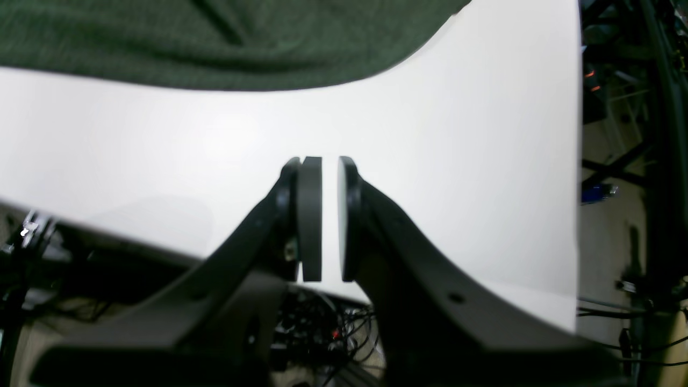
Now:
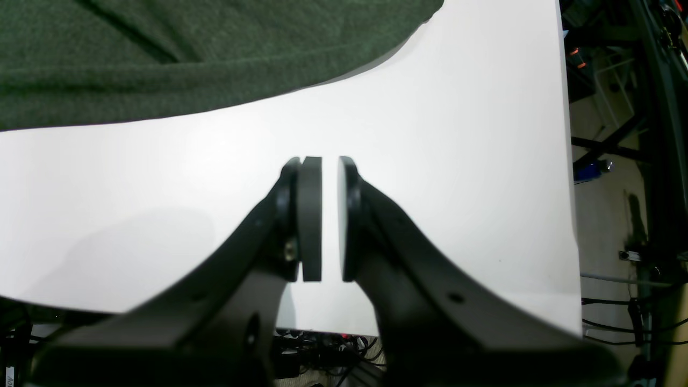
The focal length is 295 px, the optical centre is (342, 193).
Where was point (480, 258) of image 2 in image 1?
[482, 252]
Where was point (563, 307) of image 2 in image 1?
[559, 312]
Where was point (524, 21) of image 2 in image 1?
[543, 33]
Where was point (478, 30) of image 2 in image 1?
[498, 35]
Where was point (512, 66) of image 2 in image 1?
[528, 74]
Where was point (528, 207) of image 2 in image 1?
[533, 210]
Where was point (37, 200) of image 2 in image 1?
[77, 131]
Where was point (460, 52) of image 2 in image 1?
[479, 53]
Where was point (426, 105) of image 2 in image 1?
[443, 98]
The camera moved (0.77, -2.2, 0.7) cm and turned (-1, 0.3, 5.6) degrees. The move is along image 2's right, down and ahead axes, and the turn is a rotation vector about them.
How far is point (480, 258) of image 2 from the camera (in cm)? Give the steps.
Same point in image 1: (482, 252)
Lens distortion: small
Corrected for the turn = (482, 252) rotated by (1, -0.3, -5.6) degrees = (485, 233)
Disparity in y = 233 − 258 = -25 px
Pixels from centre = 233 − 193 = 40 px
Depth = (focal length × move down − pixels from centre × move ahead) / disparity = (295 × (-2.2) − 40 × 0.7) / (-25) = (-649 − 28) / (-25) = -677 / (-25) = 27.1 cm
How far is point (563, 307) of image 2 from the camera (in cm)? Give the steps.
Same point in image 1: (559, 312)
Lens distortion: small
Corrected for the turn = (559, 312) rotated by (1, -0.3, -5.6) degrees = (565, 284)
Disparity in y = 284 − 307 = -23 px
Pixels from centre = 284 − 193 = 91 px
Depth = (focal length × move down − pixels from centre × move ahead) / disparity = (295 × (-2.2) − 91 × 0.7) / (-23) = (-649 − 63.7) / (-23) = -712.7 / (-23) = 31.0 cm
